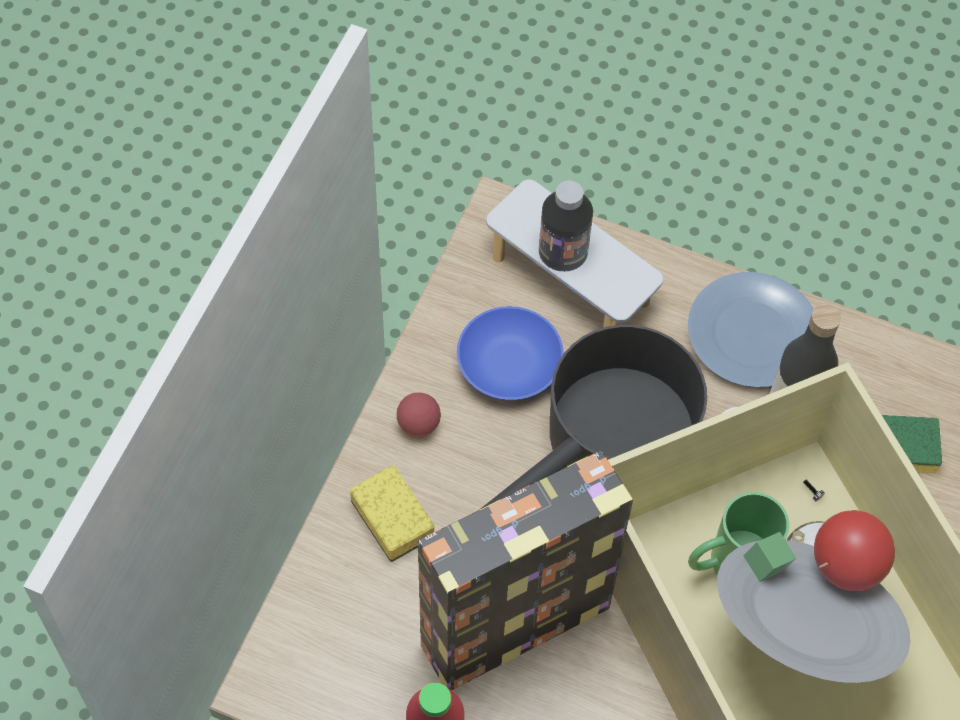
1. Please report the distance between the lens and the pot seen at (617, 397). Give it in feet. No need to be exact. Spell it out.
Seven feet.
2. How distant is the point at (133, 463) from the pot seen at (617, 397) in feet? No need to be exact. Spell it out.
Two feet.
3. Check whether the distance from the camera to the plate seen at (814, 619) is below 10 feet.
Yes.
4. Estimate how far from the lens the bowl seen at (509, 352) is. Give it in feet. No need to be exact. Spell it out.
Seven feet.
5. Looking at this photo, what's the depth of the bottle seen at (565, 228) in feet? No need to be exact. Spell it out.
Seven feet.
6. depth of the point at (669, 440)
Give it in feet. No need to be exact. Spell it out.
Six feet.
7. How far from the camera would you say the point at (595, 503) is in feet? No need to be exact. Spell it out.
Six feet.
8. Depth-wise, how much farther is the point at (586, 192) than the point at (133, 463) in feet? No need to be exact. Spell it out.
Four feet.
